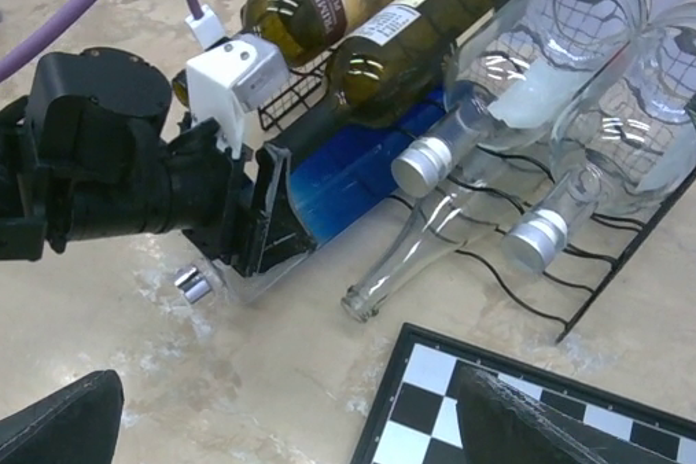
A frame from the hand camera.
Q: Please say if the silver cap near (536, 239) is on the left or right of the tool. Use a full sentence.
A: Aligning the TCP with the silver cap near (536, 239) requires a shift to the right.
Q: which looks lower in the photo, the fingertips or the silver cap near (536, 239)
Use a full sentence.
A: The fingertips are lower in the photo.
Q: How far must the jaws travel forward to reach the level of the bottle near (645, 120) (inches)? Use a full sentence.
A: Ignoring sideways offset, the bottle near (645, 120) is ahead of the fingertips along the gripper's axis by 10.7 inches.
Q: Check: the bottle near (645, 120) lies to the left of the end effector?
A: No
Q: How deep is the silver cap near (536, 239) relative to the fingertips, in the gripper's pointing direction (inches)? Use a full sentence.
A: In the gripper's forward direction, the gap from the tips to the silver cap near (536, 239) measures 8.1 inches.
